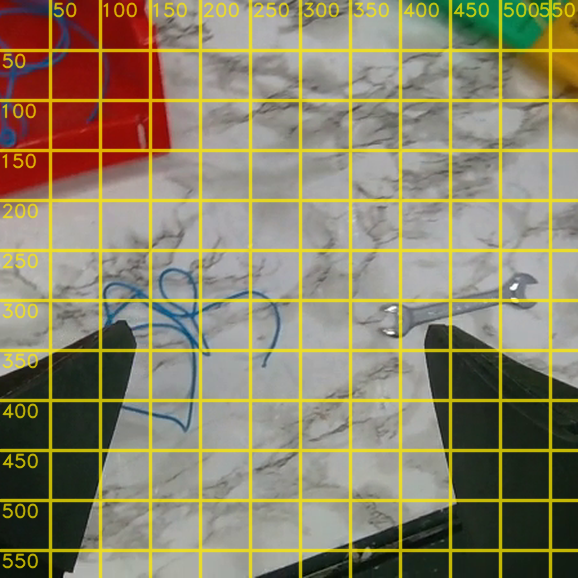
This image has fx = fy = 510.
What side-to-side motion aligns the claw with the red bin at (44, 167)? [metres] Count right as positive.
-0.125

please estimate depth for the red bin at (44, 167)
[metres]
0.255

